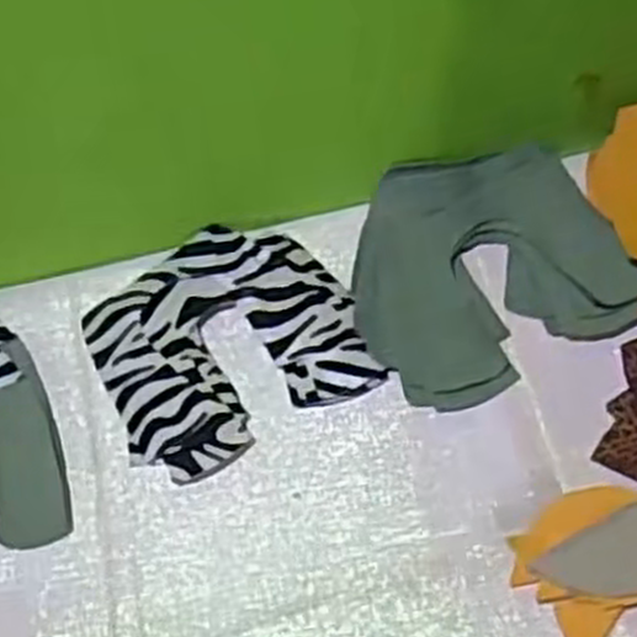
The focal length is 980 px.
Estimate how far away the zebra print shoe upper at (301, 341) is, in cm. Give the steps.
Edges: (115, 409), (346, 288)
Actual size: about 16.9 cm
Size in pixels = sqrt((346 - 115)^2 + (409 - 288)^2) = 261 px
Depth = focal length * actual size / size in pixels = 980 * 16.9 / 261 = 63.5 cm
